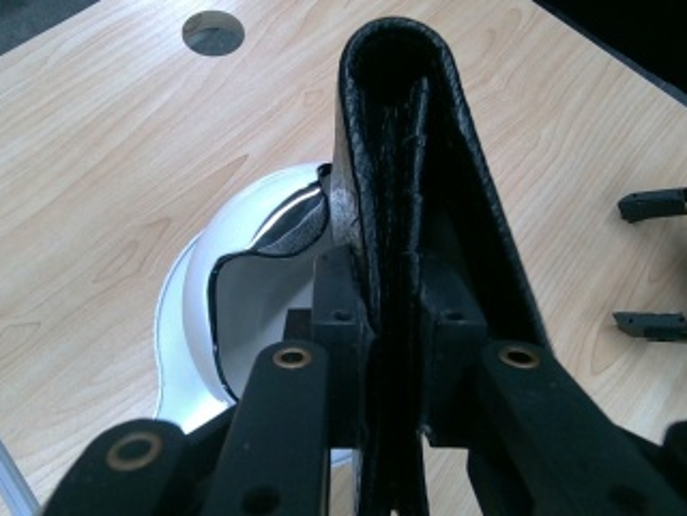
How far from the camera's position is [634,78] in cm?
41.9

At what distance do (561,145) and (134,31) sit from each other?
352 mm

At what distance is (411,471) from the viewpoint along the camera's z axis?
0.283 feet

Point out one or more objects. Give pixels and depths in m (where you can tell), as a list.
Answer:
- holder (198, 291): 0.188 m
- case (413, 162)

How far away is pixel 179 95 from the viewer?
345mm

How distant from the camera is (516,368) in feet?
0.226

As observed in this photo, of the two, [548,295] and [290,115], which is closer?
[548,295]

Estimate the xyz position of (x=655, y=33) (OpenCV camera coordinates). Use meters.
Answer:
(0.747, -0.537, 1.126)

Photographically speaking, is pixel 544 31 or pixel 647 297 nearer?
pixel 647 297

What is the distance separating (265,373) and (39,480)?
0.250 m

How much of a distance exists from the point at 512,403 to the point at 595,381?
0.955ft

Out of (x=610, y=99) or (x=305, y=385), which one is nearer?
(x=305, y=385)

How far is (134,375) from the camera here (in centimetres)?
26.8

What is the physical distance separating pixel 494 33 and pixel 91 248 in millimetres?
374

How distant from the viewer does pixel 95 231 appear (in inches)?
11.68

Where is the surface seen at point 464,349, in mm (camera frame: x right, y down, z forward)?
(20, 15, 77)

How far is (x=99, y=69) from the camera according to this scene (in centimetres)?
34.4

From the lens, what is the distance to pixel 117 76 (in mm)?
344
